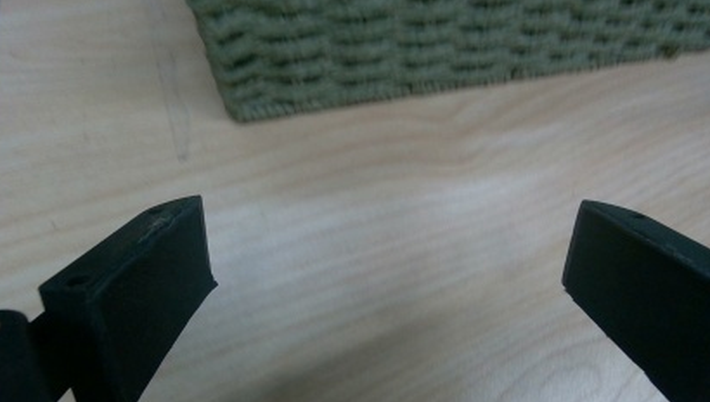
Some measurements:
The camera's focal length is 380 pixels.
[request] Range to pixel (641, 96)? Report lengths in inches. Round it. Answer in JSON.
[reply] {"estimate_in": 8}
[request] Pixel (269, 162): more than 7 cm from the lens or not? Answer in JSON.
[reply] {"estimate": true}
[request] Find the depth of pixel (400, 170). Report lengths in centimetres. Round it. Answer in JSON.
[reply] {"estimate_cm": 17}
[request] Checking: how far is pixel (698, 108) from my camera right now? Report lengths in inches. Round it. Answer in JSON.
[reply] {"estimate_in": 8}
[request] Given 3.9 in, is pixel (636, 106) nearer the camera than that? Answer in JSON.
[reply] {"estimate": false}
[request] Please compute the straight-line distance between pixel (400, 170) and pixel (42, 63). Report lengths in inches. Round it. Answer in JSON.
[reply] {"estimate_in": 7}
